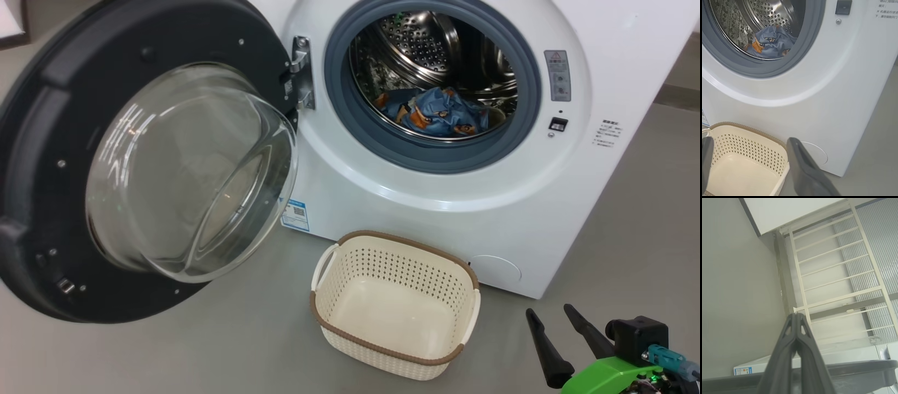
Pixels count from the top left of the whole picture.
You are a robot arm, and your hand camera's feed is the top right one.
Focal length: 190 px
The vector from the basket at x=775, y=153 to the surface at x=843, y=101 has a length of 0.254 m.
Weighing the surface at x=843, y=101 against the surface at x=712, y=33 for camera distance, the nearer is the surface at x=843, y=101.
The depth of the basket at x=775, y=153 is 0.551 m.
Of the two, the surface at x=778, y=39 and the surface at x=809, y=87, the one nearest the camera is the surface at x=809, y=87.
